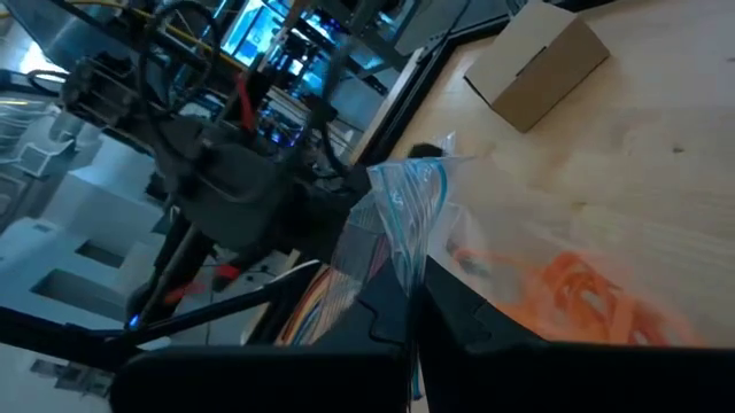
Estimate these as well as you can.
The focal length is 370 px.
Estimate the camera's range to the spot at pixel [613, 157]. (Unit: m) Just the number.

0.284

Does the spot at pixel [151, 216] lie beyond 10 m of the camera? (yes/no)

No.

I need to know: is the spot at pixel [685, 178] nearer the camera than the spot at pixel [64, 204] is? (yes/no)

Yes.

